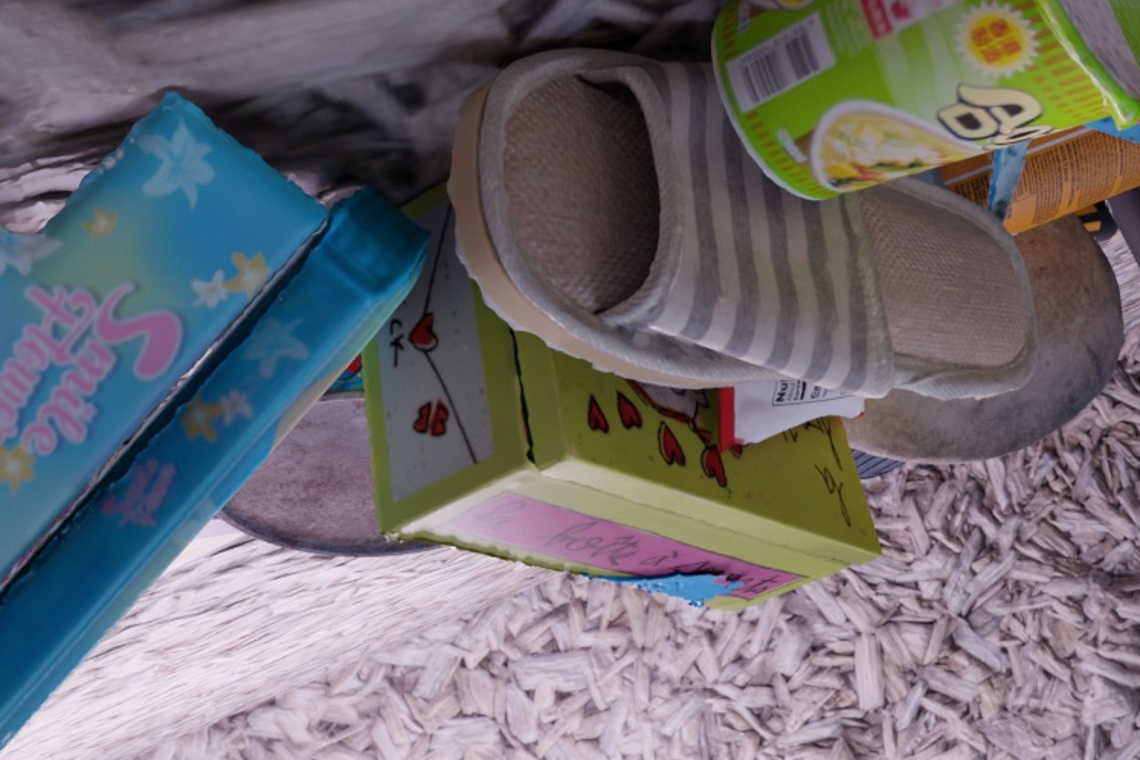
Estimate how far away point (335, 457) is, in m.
0.545
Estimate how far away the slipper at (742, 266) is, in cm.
46.7
